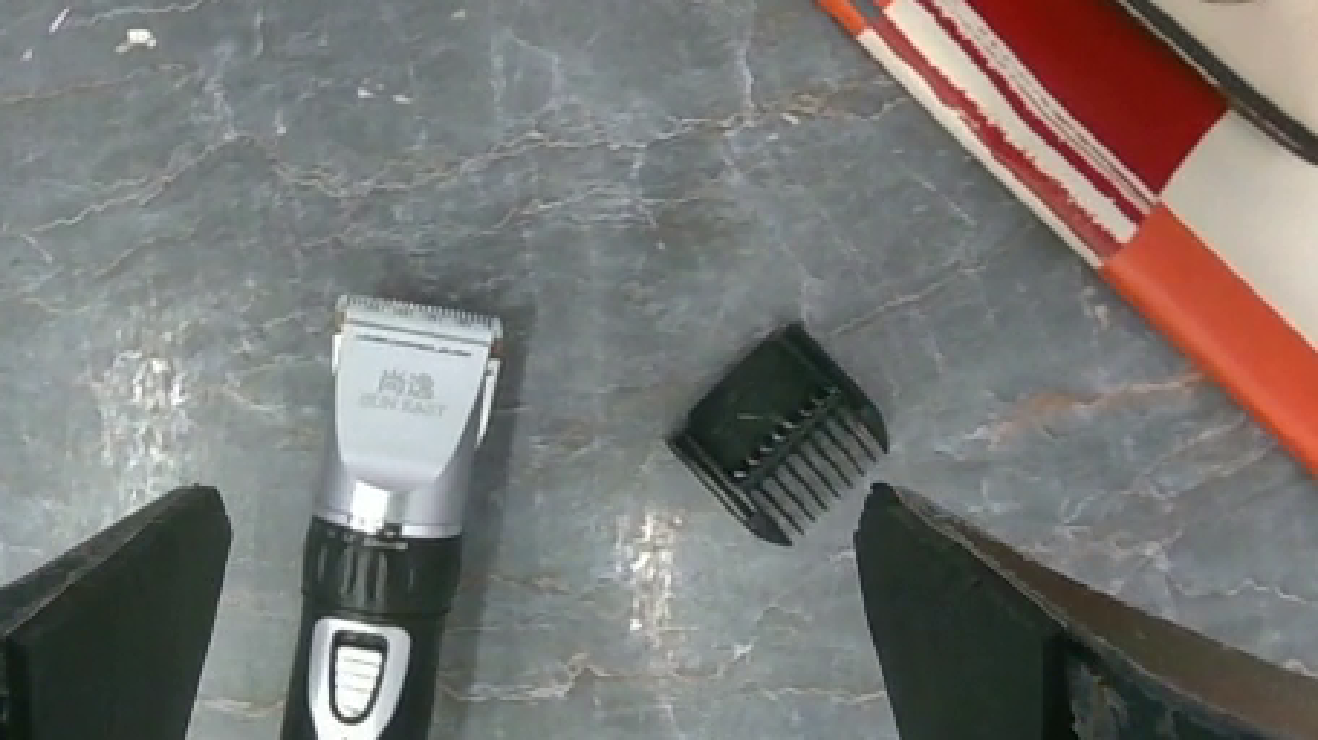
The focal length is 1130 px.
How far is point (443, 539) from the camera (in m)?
0.29
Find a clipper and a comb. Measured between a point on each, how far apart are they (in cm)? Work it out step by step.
Clipper: pixel (417, 365), depth ~ 29.0 cm
Comb: pixel (787, 432), depth ~ 31.1 cm
Difference in the image plane ~ 10.1 cm
Depth difference = 31.1 - 29.0 = 2.1 cm
Distance = sqrt(difference in the image plane**2 + depth difference**2) = sqrt(10.1**2 + 2.1**2) = 10.3 cm
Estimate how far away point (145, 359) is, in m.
0.32
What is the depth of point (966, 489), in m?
0.32
